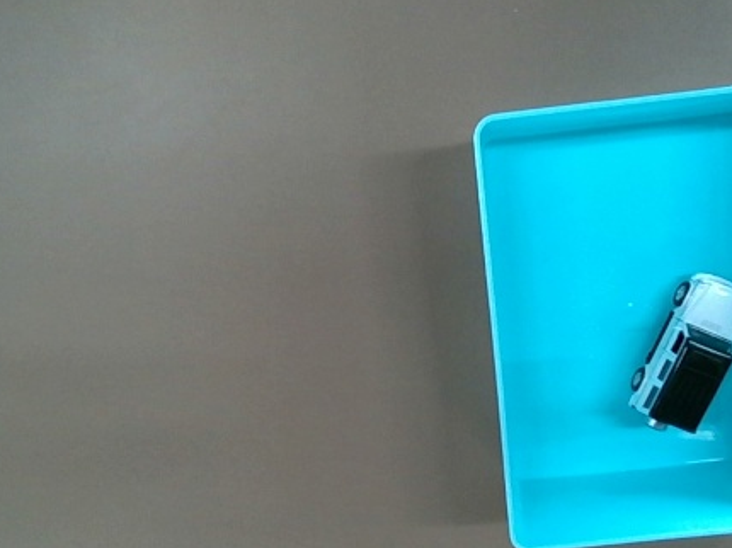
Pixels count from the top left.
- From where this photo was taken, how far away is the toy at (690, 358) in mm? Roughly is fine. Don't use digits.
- five hundred seventeen millimetres
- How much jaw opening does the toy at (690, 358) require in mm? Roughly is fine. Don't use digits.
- fifty-nine millimetres
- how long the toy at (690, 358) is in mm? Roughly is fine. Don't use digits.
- one hundred thirty millimetres
